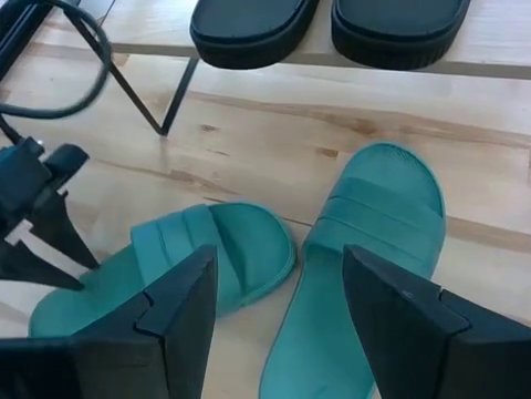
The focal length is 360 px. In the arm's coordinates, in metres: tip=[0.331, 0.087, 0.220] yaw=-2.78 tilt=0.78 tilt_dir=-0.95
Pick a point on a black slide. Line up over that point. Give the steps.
Black slide: at (393, 33)
Where the gripper would land: (333, 316)
Offset right in the image ≈ 0.053 m
Offset up in the image ≈ 0.138 m
Image right, in the arm's axes = (cos(yaw), sin(yaw)) = (cos(-2.78), sin(-2.78)) = (-0.935, -0.354)
Image up, in the arm's axes = (-sin(yaw), cos(yaw)) = (0.354, -0.935)
Move = offset right * image right + offset up * image up = 0.053 * (-0.935, -0.354) + 0.138 * (0.354, -0.935) = (-0.001, -0.148) m
Target = tip + move = (0.331, 0.087) + (-0.001, -0.148) = (0.330, -0.061) m
Distance to move = sqrt((-0.001)^2 + (-0.148)^2) = 0.148 m
Lined up before moving (within 0.02 m)? 0.148 >= 0.02, so no
